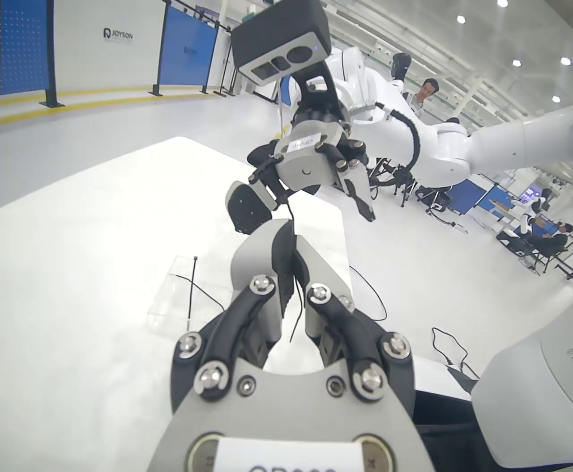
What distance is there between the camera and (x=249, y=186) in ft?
0.684

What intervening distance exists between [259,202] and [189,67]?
3858 mm

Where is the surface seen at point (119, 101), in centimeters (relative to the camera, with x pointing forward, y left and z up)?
(209.0, 178.9, 139.4)

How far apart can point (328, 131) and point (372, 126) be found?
4.33 inches

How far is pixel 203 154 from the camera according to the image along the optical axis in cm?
64.6

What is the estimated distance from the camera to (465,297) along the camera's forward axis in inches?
76.33

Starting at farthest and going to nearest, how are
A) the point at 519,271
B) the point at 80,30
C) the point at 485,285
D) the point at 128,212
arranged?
the point at 519,271
the point at 485,285
the point at 80,30
the point at 128,212

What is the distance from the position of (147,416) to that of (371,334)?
249mm

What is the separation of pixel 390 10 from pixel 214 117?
374.5 cm

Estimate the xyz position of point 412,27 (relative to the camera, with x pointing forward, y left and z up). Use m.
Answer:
(3.521, -2.171, 3.756)

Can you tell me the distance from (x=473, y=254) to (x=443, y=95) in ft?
11.801

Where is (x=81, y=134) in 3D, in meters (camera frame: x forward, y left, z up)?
(1.483, 1.568, 0.757)

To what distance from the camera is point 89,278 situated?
264 millimetres

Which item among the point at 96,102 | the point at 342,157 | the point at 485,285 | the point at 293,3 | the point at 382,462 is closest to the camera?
the point at 382,462

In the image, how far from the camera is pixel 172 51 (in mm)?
2519

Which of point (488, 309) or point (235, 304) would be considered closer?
point (235, 304)

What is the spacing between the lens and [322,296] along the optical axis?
3.44 inches

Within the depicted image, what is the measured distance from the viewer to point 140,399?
201 mm

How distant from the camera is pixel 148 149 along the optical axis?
53.8 centimetres

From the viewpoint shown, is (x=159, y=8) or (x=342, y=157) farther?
(x=159, y=8)

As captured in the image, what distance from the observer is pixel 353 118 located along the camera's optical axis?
27.0 cm

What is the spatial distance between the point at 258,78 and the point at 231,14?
17.181 ft

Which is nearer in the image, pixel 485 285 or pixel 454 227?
pixel 485 285
